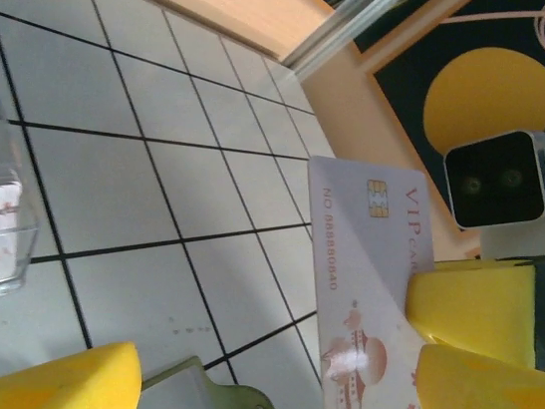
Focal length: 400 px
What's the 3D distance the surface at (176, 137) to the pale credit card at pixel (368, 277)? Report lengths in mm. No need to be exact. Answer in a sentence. The surface at (176, 137) and the pale credit card at pixel (368, 277) are 313 mm apart.
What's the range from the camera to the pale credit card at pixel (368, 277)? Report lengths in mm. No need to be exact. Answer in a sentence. The range from the camera to the pale credit card at pixel (368, 277) is 112 mm.
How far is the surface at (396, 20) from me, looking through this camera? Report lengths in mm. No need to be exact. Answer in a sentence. In camera coordinates, the surface at (396, 20) has a depth of 676 mm.
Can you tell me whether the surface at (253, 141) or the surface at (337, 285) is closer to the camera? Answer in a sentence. Depth-wise, of the surface at (253, 141) and the surface at (337, 285), the nearer is the surface at (337, 285).
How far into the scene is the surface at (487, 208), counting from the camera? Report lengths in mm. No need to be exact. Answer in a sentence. In camera coordinates, the surface at (487, 208) has a depth of 186 mm.
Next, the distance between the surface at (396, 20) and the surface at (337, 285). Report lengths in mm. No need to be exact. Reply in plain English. Straight-line distance, the surface at (396, 20) to the surface at (337, 285): 688 mm.
